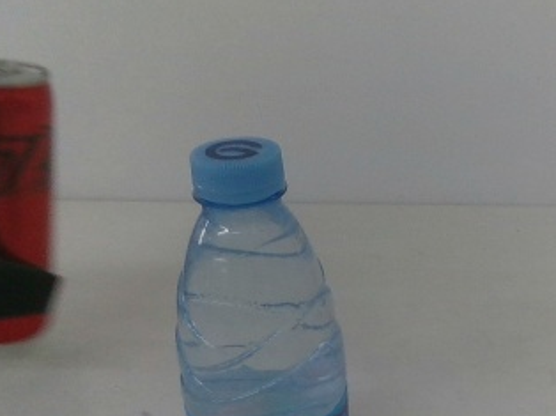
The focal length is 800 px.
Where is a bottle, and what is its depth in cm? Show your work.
Pixel: (259, 338)
Edges: (178, 348), (338, 331)
Size in pixels = √((338 - 178)² + (348 - 331)²) = 161 px
Actual size ≈ 6.2 cm
Depth = focal length × actual size / size in pixels = 800 × 6.2 / 161 = 30.8 cm
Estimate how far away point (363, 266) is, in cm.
55.8
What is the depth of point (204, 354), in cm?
28.7
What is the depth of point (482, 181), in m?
0.637
